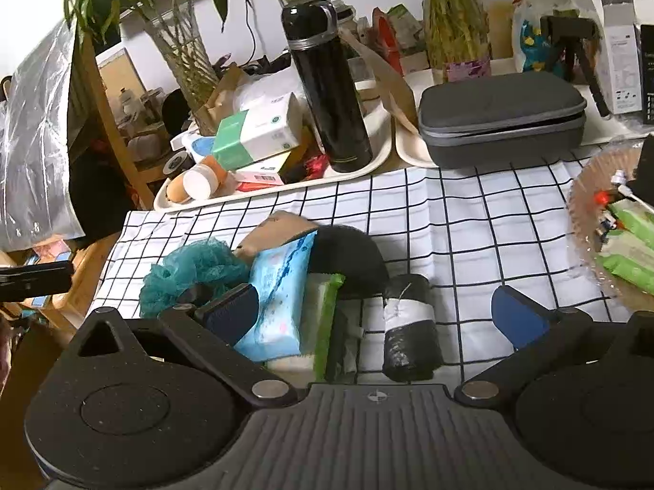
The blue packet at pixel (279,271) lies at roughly 30 cm from the camera.
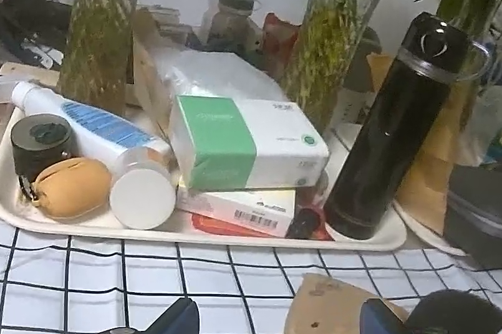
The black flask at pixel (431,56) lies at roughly 38 cm from the camera.
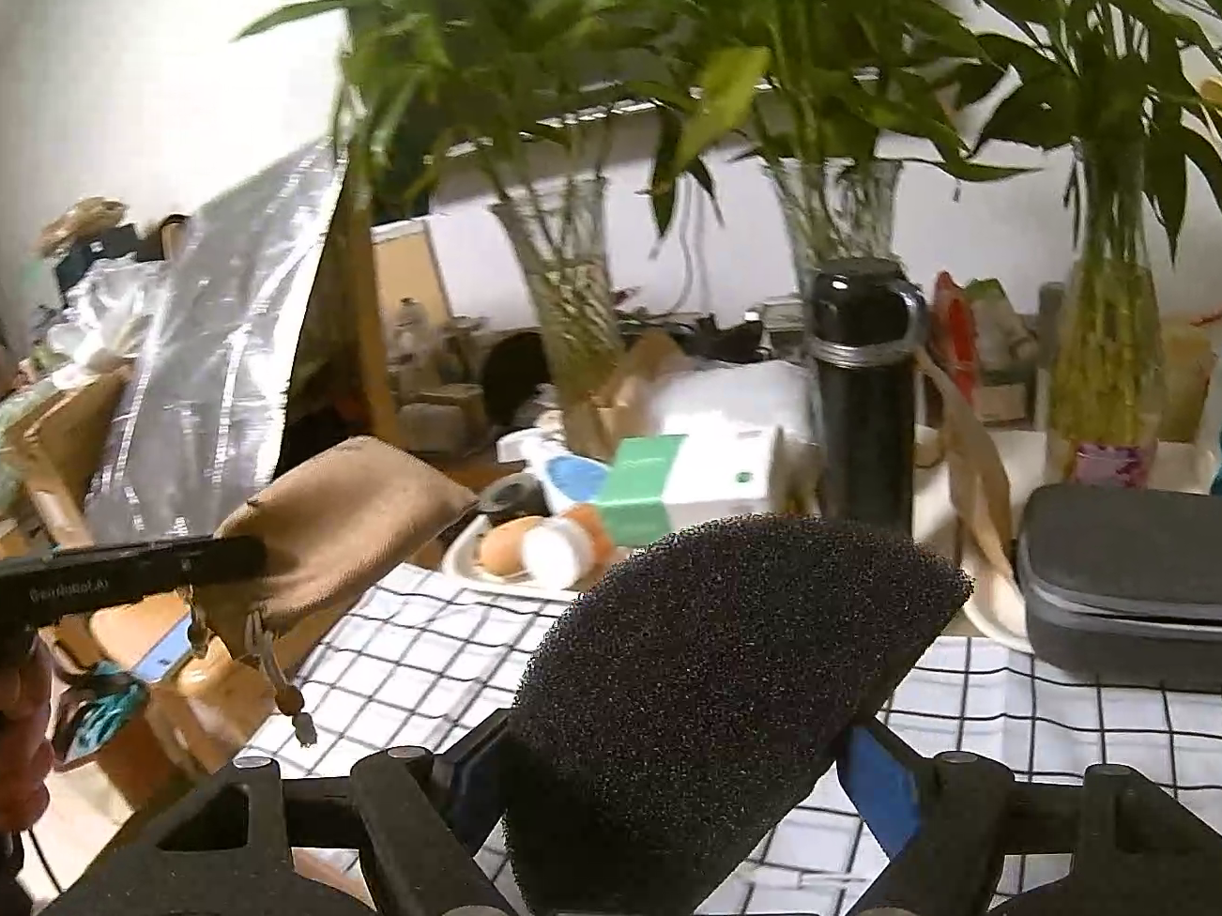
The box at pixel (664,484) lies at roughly 50 cm from the camera.
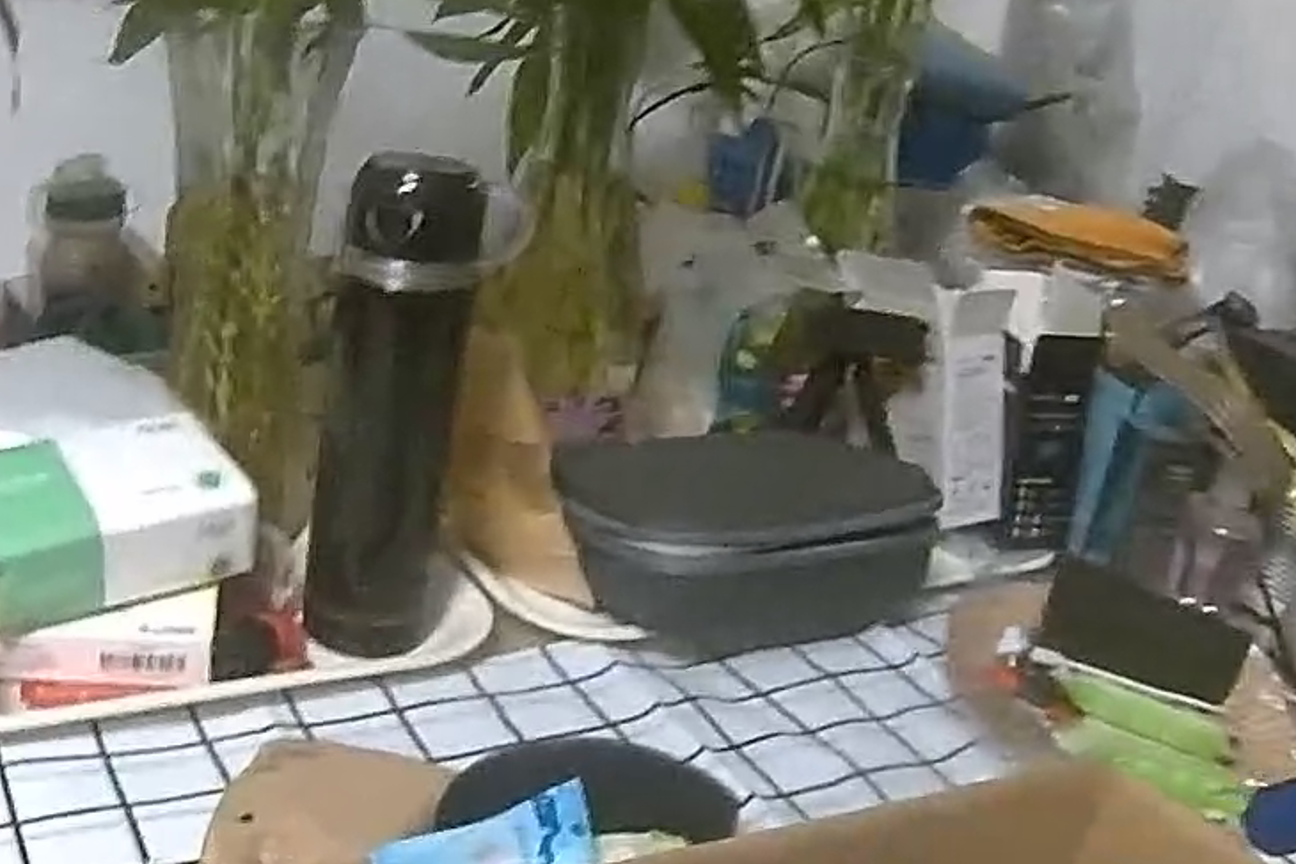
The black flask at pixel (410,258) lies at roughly 55 cm from the camera.
